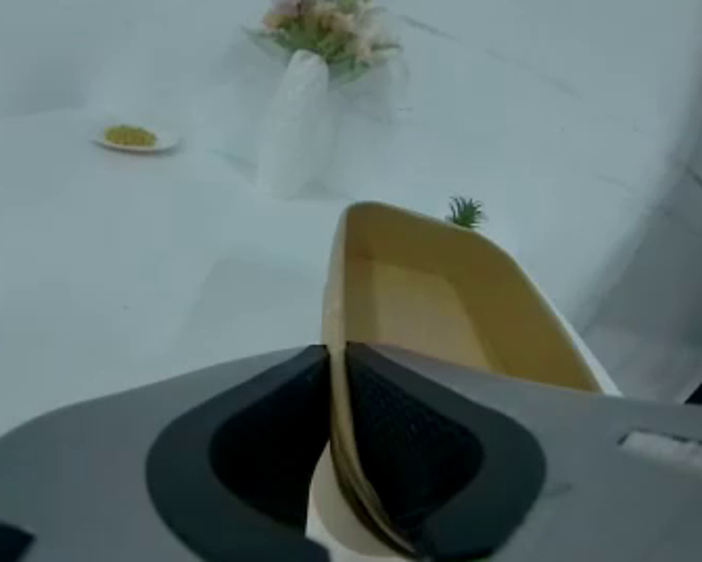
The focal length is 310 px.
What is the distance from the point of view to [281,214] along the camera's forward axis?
41.9 centimetres

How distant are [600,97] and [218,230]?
0.666m

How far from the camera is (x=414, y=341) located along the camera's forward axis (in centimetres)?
17.6

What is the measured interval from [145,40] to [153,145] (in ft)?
0.685

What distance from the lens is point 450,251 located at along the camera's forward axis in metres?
0.200

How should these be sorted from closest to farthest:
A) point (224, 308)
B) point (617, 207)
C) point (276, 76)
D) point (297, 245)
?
1. point (224, 308)
2. point (297, 245)
3. point (276, 76)
4. point (617, 207)

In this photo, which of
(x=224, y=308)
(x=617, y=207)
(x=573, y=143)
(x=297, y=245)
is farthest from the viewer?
(x=617, y=207)

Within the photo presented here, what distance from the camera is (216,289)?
27.1cm

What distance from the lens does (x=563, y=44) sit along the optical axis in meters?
0.376

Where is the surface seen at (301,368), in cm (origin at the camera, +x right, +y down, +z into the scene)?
(-1.5, 2.7, 10.0)

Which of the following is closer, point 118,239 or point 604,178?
point 118,239

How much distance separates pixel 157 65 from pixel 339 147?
0.367 metres

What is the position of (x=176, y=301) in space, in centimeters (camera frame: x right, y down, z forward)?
(-14.0, 2.3, 24.3)

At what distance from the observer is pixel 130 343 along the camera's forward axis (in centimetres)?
19.8

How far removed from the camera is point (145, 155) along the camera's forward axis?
1.316 ft

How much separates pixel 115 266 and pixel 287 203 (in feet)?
0.856

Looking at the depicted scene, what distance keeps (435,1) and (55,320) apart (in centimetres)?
59.9

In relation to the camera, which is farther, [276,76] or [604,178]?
[604,178]

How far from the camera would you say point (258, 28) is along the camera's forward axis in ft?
1.242

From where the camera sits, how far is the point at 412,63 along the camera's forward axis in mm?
410

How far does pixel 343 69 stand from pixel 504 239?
43.4 centimetres

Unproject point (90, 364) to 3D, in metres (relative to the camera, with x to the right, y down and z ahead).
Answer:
(-0.162, 0.064, 0.173)
